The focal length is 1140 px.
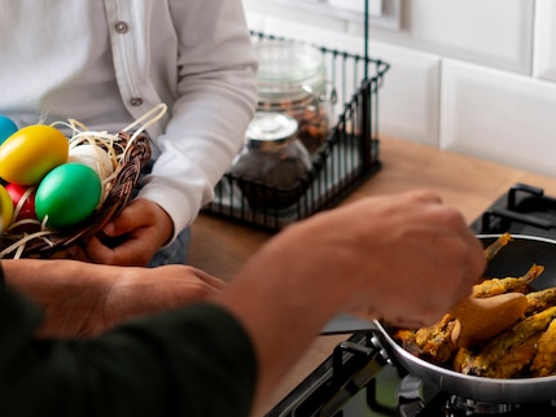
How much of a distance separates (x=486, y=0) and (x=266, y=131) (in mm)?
341

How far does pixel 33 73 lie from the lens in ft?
4.01

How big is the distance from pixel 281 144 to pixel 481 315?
49 centimetres

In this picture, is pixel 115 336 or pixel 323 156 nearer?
pixel 115 336

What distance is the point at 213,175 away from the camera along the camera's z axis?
1.24 metres

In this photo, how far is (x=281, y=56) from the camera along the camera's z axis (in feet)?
5.13

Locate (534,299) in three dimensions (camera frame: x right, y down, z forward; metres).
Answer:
(0.24, 0.09, 1.06)

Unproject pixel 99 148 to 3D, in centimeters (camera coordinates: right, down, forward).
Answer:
(-18, -6, 113)

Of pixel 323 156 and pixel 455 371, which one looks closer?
pixel 455 371

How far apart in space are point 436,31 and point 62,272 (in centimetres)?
77

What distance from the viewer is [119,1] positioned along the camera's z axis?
3.93ft

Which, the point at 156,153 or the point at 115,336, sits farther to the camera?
the point at 156,153

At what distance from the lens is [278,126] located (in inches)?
55.2

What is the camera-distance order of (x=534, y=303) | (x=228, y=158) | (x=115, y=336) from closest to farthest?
(x=115, y=336) → (x=534, y=303) → (x=228, y=158)

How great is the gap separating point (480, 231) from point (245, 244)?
0.95ft

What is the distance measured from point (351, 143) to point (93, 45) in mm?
454

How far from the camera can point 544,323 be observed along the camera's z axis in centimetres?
101

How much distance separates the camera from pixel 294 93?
1472 millimetres

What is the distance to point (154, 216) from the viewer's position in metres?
1.15

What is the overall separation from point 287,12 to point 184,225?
1.89 feet

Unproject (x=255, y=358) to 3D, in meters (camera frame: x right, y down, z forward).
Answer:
(-0.01, 0.08, 0.59)

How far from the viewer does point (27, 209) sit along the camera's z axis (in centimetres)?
110

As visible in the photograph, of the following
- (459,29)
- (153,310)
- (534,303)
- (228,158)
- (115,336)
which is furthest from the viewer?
(459,29)
